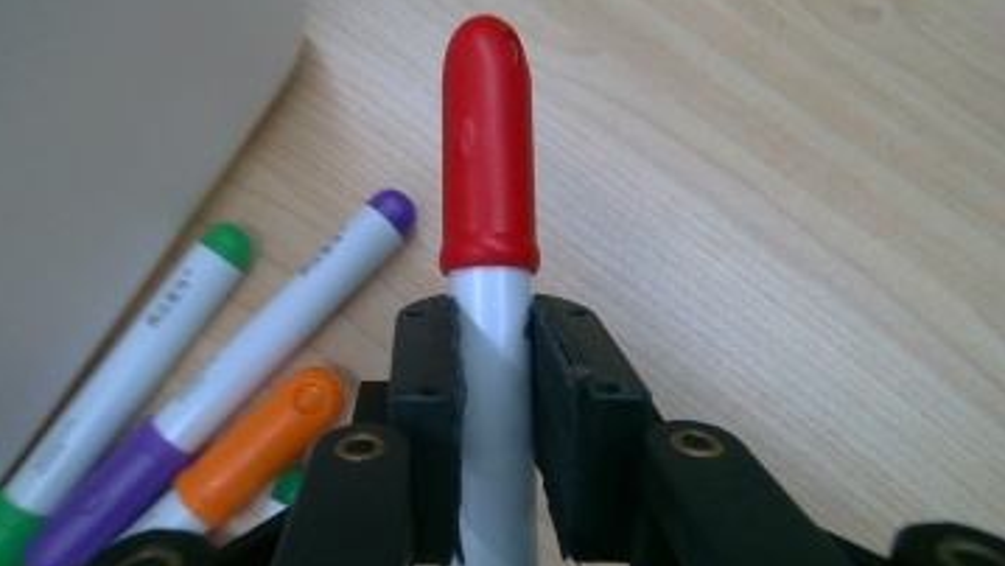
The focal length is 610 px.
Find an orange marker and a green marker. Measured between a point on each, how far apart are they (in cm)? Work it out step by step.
Orange marker: pixel (253, 452), depth ≈ 14.9 cm
Green marker: pixel (127, 388), depth ≈ 15.6 cm
Offset in the image plane ≈ 3.8 cm
Depth offset = 15.6 − 14.9 = 0.7 cm
Straight-line distance = √(offset in the image plane² + depth offset²) = √(3.8² + 0.7²) = 3.9 cm
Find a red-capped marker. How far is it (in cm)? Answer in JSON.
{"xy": [488, 177], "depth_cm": 10.4}
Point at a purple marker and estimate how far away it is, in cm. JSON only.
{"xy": [267, 334], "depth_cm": 15.8}
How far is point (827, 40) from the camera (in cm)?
18.6
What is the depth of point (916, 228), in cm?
17.0
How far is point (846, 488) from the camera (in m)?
0.155
